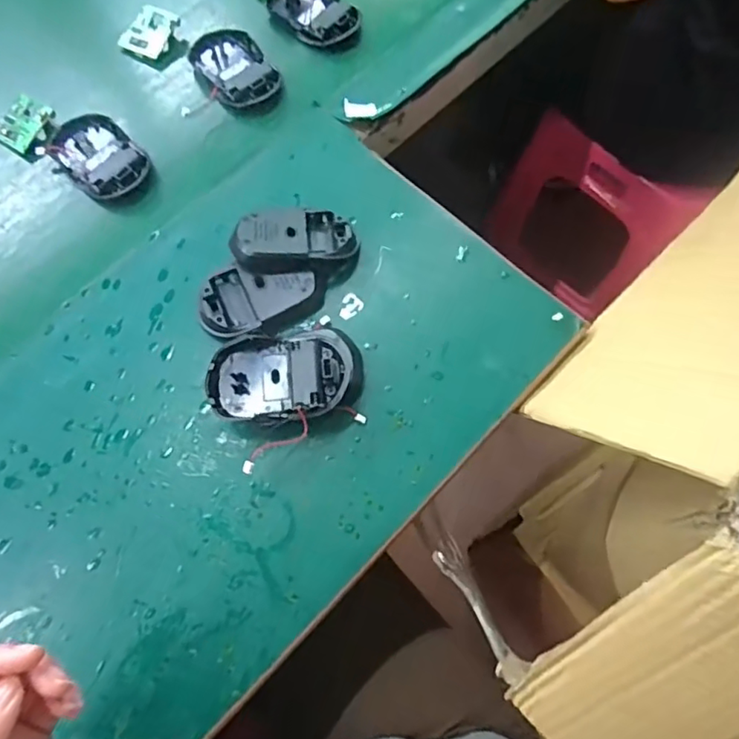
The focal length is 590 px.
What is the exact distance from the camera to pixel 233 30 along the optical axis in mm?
551

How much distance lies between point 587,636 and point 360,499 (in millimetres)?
160

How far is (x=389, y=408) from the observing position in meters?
0.427

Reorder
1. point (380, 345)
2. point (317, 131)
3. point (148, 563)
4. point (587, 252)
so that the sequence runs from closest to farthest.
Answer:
1. point (148, 563)
2. point (380, 345)
3. point (317, 131)
4. point (587, 252)

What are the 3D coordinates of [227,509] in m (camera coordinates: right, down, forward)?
(-0.097, 0.095, 0.402)

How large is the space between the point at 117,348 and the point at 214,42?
1.018 ft

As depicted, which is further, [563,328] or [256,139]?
[256,139]

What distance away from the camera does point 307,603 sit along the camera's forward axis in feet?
1.250

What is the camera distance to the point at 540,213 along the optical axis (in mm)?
1035

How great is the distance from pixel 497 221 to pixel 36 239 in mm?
822

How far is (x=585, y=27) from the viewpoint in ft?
2.322

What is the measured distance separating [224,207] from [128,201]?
0.081 meters

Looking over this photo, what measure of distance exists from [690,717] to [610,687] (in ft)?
0.130

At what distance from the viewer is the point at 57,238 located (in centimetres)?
48.6

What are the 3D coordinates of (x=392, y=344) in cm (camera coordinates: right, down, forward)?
(1.8, -1.9, 44.4)

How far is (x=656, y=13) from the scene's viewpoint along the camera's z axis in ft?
2.201

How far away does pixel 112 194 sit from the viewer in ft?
1.607

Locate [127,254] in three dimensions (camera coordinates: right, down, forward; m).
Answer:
(-0.192, -0.091, 0.470)

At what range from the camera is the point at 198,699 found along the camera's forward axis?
0.363 meters

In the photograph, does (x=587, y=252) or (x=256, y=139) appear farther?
(x=587, y=252)

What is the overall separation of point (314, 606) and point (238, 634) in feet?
0.167

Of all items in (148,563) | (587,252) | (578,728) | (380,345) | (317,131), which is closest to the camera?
(578,728)

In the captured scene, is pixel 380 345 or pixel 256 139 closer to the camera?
pixel 380 345
